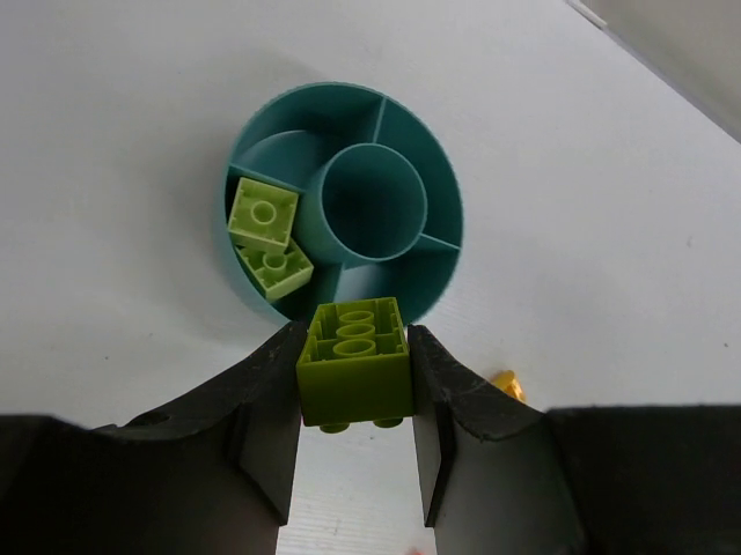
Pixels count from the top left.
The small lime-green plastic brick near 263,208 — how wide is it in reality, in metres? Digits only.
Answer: 0.033
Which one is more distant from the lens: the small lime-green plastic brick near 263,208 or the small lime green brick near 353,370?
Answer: small lime-green plastic brick
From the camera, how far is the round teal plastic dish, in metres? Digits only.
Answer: 0.295
